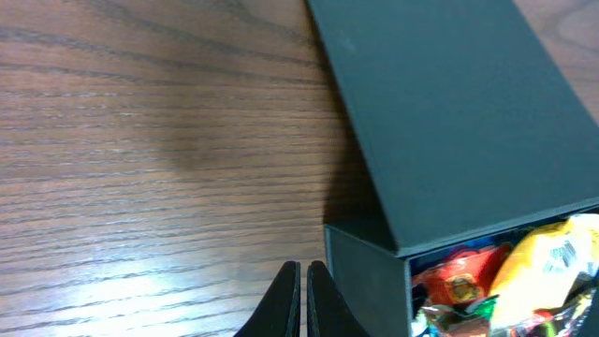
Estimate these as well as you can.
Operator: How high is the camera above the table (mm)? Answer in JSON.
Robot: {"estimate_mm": 192}
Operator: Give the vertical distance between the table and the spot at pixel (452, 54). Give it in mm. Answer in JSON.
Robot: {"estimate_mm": 34}
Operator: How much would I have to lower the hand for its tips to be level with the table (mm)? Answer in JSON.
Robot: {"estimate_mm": 104}
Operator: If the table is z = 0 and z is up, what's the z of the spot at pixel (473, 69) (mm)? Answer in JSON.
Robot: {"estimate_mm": 39}
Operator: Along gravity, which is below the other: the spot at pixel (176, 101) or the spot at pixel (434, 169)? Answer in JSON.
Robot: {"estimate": "spot at pixel (176, 101)"}
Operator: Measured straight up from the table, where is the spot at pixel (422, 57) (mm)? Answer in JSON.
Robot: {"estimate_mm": 34}
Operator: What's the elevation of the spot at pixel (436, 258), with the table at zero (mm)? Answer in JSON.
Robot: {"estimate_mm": 50}
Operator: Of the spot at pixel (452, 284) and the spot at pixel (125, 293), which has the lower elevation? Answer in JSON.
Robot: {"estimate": "spot at pixel (125, 293)"}
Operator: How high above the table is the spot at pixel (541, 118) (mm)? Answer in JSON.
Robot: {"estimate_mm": 59}
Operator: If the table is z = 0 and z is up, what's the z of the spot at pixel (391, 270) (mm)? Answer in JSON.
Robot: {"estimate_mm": 71}
